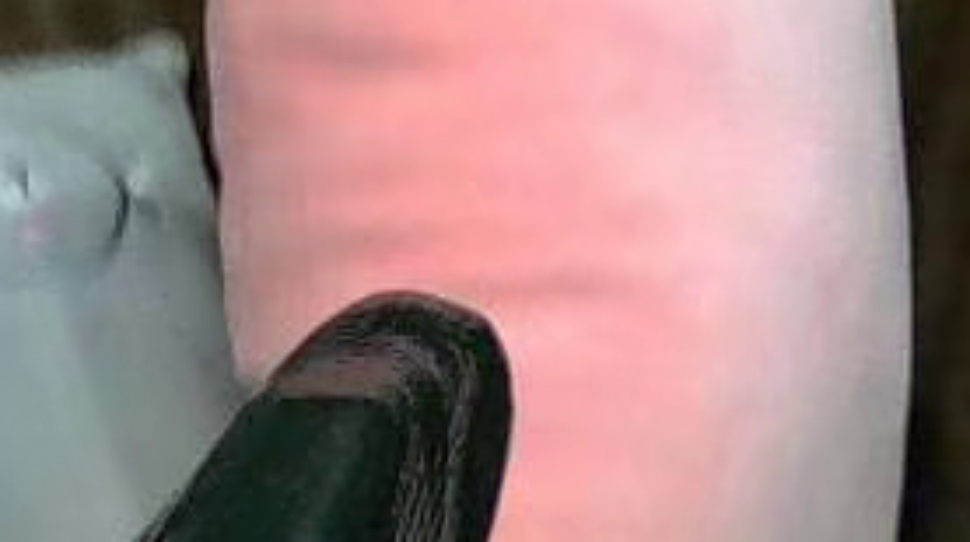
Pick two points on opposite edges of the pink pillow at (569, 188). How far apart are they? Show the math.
Physical size ~ 17.5 cm
Opposite edges: (224, 223), (897, 155)
Size in pixels = sqrt((897 - 224)**2 + (223 - 155)**2) = 676 px
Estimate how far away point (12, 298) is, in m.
0.380
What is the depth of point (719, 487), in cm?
32.5
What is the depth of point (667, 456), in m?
0.316
